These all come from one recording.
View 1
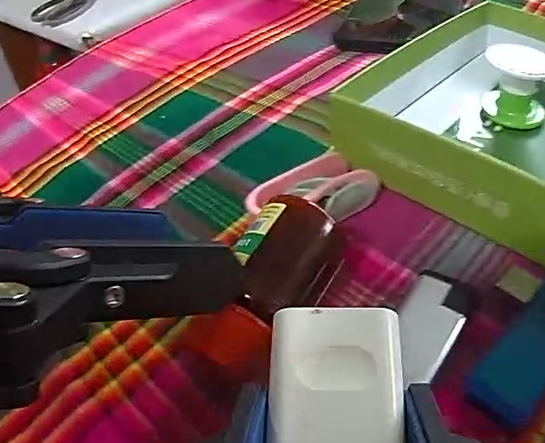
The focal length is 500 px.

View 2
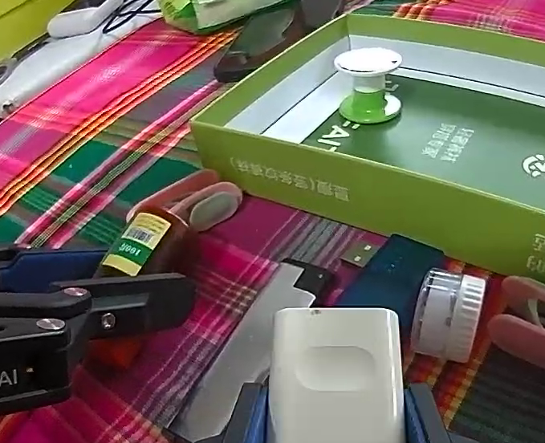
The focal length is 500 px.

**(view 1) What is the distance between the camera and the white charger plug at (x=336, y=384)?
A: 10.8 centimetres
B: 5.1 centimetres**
A

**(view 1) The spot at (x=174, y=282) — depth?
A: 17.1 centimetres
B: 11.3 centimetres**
B

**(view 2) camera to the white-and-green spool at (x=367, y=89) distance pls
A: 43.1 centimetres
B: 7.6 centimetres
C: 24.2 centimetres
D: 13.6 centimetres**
C

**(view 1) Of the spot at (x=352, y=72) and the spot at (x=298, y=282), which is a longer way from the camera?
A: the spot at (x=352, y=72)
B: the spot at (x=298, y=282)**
A

